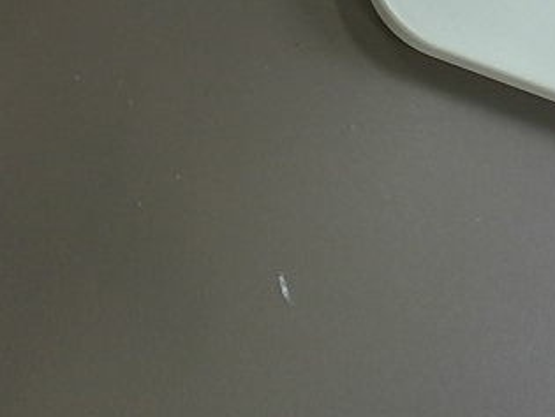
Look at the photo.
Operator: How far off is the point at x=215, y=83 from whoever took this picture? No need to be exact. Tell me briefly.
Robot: It's roughly 290 mm from the lens.
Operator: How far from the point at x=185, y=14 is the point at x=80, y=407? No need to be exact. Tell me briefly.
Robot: approx 140 mm
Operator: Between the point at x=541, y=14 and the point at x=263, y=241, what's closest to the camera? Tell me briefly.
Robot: It's the point at x=263, y=241.
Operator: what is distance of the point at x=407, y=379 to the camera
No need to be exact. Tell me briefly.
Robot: 281 mm from the camera.
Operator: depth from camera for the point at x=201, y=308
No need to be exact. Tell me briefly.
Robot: 266 mm from the camera.
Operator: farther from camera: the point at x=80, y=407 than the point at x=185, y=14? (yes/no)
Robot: No
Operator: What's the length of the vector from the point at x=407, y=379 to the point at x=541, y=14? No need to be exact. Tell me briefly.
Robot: roughly 167 mm
